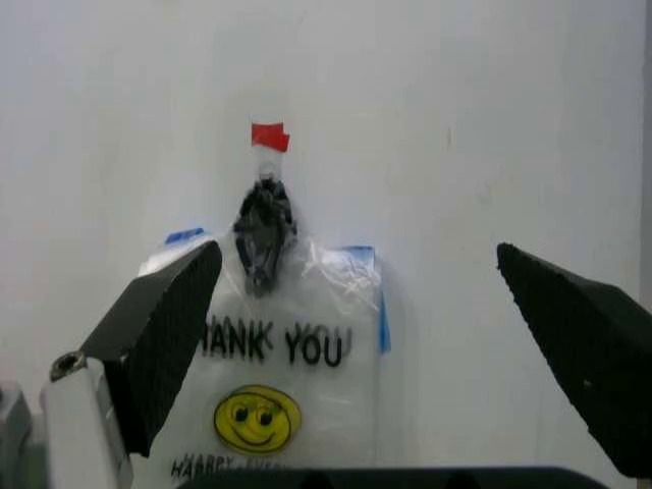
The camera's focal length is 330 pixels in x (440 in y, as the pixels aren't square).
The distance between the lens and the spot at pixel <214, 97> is 50.9 centimeters.
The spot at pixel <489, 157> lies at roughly 44.7 centimeters from the camera.
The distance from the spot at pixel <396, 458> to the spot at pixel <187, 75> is 53.0 centimeters.
